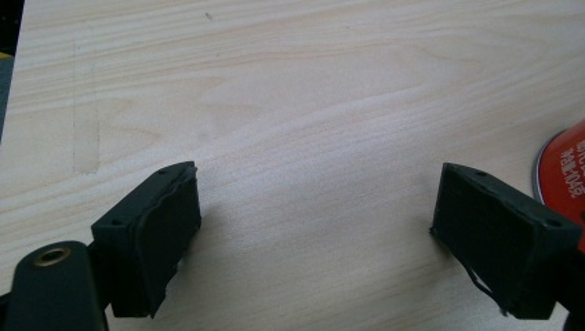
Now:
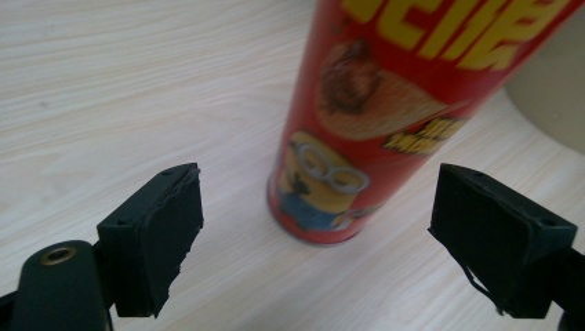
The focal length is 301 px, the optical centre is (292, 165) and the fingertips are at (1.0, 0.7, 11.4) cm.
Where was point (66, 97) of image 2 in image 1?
[235, 9]
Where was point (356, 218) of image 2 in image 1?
out of view
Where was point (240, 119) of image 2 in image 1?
[471, 60]
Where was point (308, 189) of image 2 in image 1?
out of view
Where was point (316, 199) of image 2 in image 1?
out of view
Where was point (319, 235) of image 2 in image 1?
out of view
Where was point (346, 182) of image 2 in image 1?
out of view
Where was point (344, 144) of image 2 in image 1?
out of view
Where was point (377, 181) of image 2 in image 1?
out of view
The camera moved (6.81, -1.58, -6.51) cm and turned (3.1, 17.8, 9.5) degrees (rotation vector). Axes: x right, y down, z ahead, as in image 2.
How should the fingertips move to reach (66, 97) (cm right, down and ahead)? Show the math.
In image 1: (235, 9)
Lens distortion: small
With the camera's turn undone = (235, 9) rotated by (-3.1, -17.8, -9.5) degrees = (104, 31)
Disparity in y = 31 - 97 = -66 px
Pixels from centre = 31 - 165 = -134 px
Depth = (focal length * move down - pixels from centre * move ahead) / disparity = (301 * (-1.58) - (-134) * (-6.51)) / (-66) = (-475.58 - 872.34) / (-66) = -1347.92 / (-66) = 20.4 cm
Right of the camera ≈ -15.5 cm
Down from the camera ≈ -4.7 cm
From the fingertips = (right, down, depth) - fingertips = (-15.5, -4.7, 20.4) - (1.0, 0.7, 11.4) = (-16.5, -5.4, 9.0) cm
If I closed now, would that point be between the fingertips? no
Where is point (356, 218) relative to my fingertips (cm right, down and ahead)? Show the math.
In image 1: out of view, so can't triangulate
Depth by eye ≈ 15.9 cm
Right of the camera = (x - centre x) * depth / focal length = (356 - 292) * 15.9 / 301 = 3.4 cm
Down from the camera = (y - centre y) * depth / focal length = (218 - 165) * 15.9 / 301 = 2.8 cm
From the fingertips = (right, down, depth) - fingertips = (3.4, 2.8, 15.9) - (1.0, 0.7, 11.4) = (2.4, 2.1, 4.5) cm
If I closed now, would that point be between the fingertips? no
